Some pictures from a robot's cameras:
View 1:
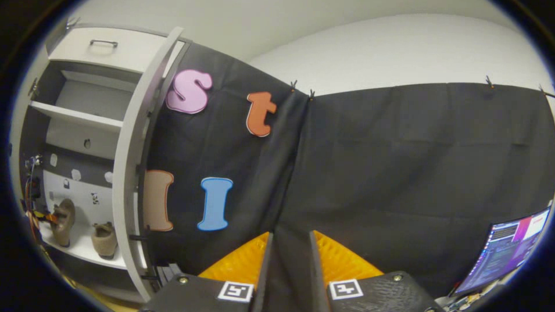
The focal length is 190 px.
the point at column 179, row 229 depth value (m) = 0.73
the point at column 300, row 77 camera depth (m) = 1.62
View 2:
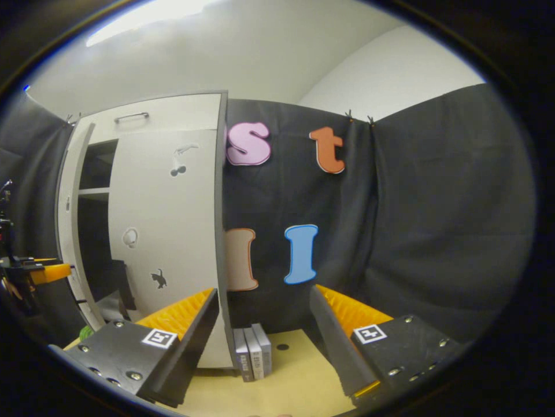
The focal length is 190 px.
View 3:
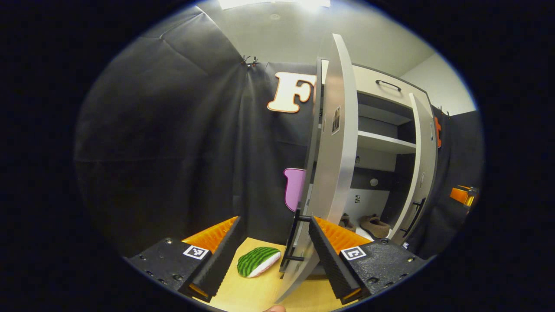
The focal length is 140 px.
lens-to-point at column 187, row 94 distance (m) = 0.33
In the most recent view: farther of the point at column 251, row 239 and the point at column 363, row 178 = point at column 251, row 239
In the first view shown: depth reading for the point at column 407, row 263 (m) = 0.53
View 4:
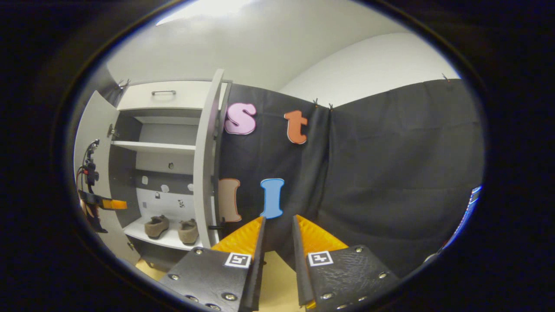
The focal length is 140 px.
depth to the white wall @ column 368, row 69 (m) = 0.93
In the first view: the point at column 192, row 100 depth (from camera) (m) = 0.75
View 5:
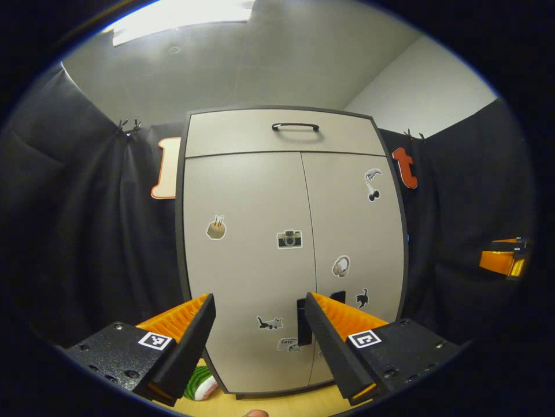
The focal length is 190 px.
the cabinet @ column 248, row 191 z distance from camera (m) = 0.34
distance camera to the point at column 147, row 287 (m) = 0.54
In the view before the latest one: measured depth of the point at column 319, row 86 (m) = 1.52
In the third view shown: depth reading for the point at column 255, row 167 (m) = 0.73
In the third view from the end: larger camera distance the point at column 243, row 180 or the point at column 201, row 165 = point at column 243, row 180
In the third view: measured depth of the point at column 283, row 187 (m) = 0.71
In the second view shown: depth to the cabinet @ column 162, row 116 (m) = 0.38
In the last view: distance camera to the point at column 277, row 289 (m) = 0.30
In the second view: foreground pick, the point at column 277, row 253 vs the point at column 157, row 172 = point at column 157, row 172
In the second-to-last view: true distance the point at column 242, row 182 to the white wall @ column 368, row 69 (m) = 1.68
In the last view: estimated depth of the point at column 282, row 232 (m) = 0.33
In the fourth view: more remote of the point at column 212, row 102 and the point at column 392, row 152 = point at column 392, row 152
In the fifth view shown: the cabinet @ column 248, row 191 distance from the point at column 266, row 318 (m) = 0.28
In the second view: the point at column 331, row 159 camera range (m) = 0.85
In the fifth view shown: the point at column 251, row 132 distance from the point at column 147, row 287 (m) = 0.73
